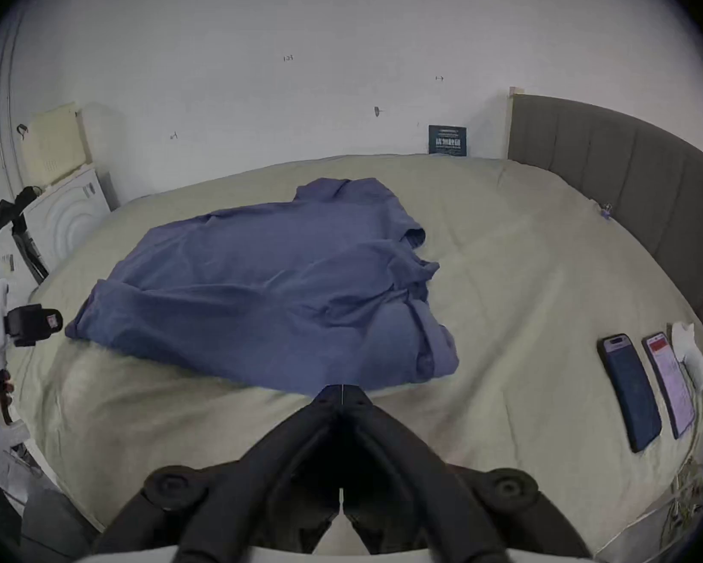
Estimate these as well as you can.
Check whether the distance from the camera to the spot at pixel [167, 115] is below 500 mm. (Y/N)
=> N
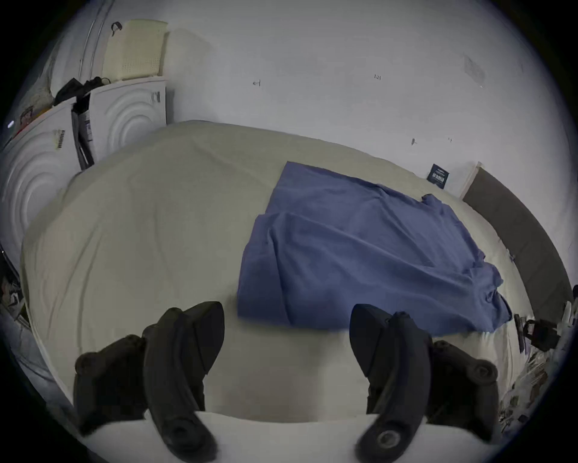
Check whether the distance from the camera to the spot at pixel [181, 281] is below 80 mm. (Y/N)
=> N
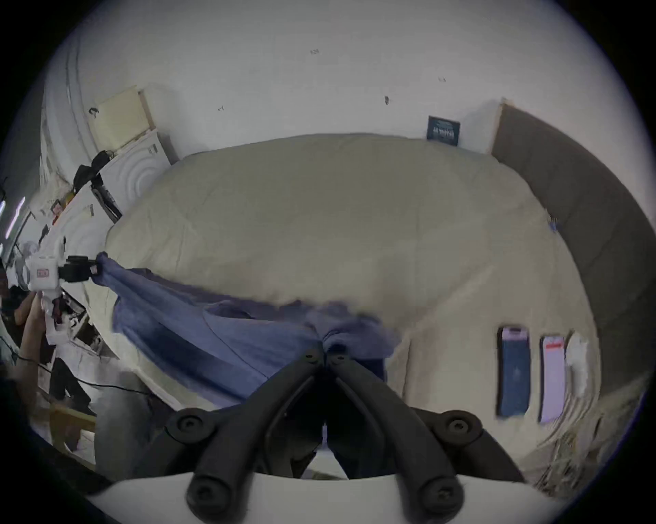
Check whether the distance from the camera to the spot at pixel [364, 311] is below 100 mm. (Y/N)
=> N
